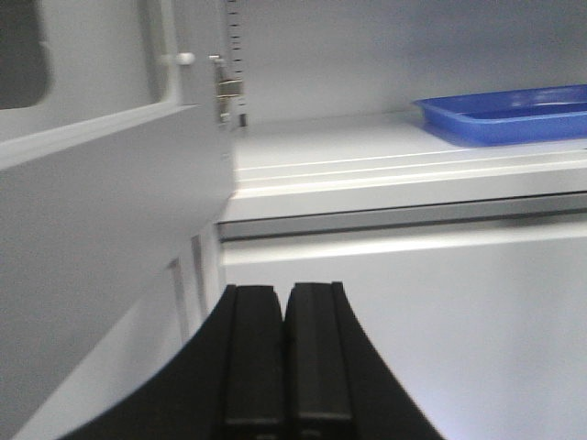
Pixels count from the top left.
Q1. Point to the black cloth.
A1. I'd need a view that shows the black cloth, and this one doesn't.

Q2. Measure the surface at (513, 269) to the surface at (377, 218), straight line.
A2. 0.151 m

